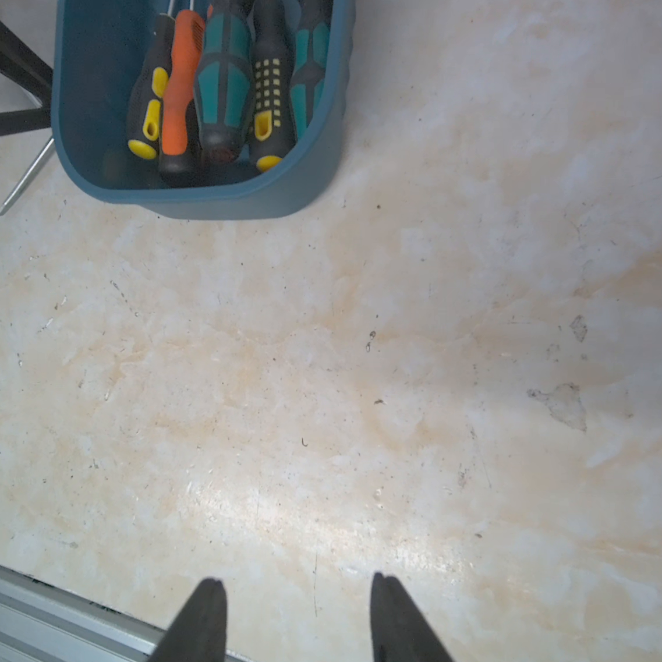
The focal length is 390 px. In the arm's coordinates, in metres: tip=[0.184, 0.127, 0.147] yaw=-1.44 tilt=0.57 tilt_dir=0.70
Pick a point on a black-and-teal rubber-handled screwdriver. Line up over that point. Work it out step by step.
Black-and-teal rubber-handled screwdriver: at (223, 83)
Going straight down, the gripper lands at: (381, 458)
Offset right in the image ≈ -0.071 m
Offset up in the image ≈ 0.181 m
Image right, in the arm's axes = (cos(yaw), sin(yaw)) = (cos(-1.44), sin(-1.44)) = (0.130, -0.991)
Image up, in the arm's axes = (-sin(yaw), cos(yaw)) = (0.991, 0.130)
Move = offset right × image right + offset up × image up = -0.071 × (0.130, -0.991) + 0.181 × (0.991, 0.130) = (0.170, 0.094) m
New position = tip + move = (0.184, 0.127) + (0.170, 0.094) = (0.354, 0.221) m
Length of the move = √(0.170² + 0.094²) = 0.194 m
Lined up before the move (within 0.02 m)? 0.194 ≥ 0.02, so no
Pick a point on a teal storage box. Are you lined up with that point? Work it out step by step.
Teal storage box: at (103, 29)
Going straight down, the gripper lands at: (381, 458)
Offset right in the image ≈ -0.156 m
Offset up in the image ≈ 0.233 m
Image right, in the arm's axes = (cos(yaw), sin(yaw)) = (cos(-1.44), sin(-1.44)) = (0.130, -0.991)
Image up, in the arm's axes = (-sin(yaw), cos(yaw)) = (0.991, 0.130)
Move = offset right × image right + offset up × image up = -0.156 × (0.130, -0.991) + 0.233 × (0.991, 0.130) = (0.211, 0.185) m
New position = tip + move = (0.184, 0.127) + (0.211, 0.185) = (0.395, 0.312) m
Length of the move = √(0.211² + 0.185²) = 0.281 m
Lined up (within 0.02 m)? 0.281 ≥ 0.02, so no
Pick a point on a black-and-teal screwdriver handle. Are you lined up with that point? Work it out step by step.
Black-and-teal screwdriver handle: at (301, 88)
Going straight down, the gripper lands at: (381, 458)
Offset right in the image ≈ -0.038 m
Offset up in the image ≈ 0.187 m
Image right, in the arm's axes = (cos(yaw), sin(yaw)) = (cos(-1.44), sin(-1.44)) = (0.130, -0.991)
Image up, in the arm's axes = (-sin(yaw), cos(yaw)) = (0.991, 0.130)
Move = offset right × image right + offset up × image up = -0.038 × (0.130, -0.991) + 0.187 × (0.991, 0.130) = (0.180, 0.062) m
New position = tip + move = (0.184, 0.127) + (0.180, 0.062) = (0.364, 0.189) m
Length of the move = √(0.180² + 0.062²) = 0.190 m
Lined up (within 0.02 m)? 0.190 ≥ 0.02, so no
